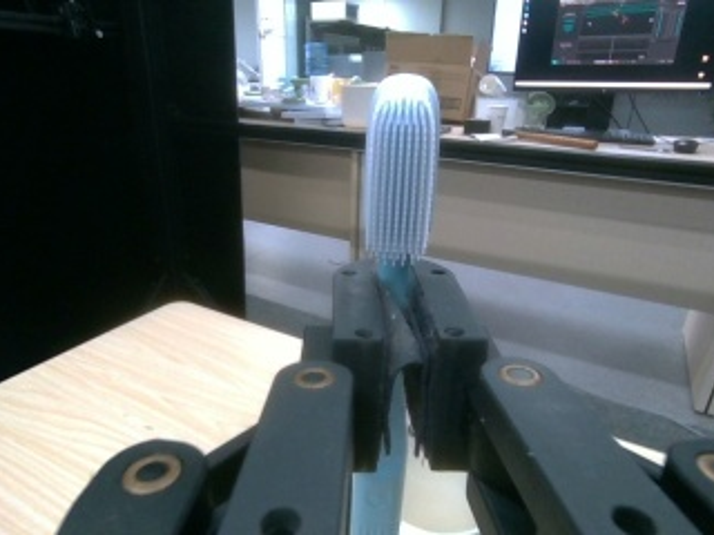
Range to the spot at pixel column 295, row 308? Roughly 208 cm.
Find the distance between the spot at pixel column 320, row 47 and the camera. Roughly 373 cm.
Tell me the distance between the camera and the spot at pixel column 320, row 195. Roughly 181 cm.
How far from the camera would you say the spot at pixel column 558, row 319 is? Roughly 200 cm.
Can you estimate how far the spot at pixel column 12, row 141 is from the spot at pixel column 320, row 195? Roughly 98 cm.
Tell me how far into the scene the spot at pixel column 12, row 141 sits, measured from the camera. Roughly 108 cm.
In this picture, how far from the camera is the spot at pixel column 10, row 148? Roughly 108 cm.
How far away from the viewer does the spot at pixel column 83, row 70 sit? Roughly 121 cm.
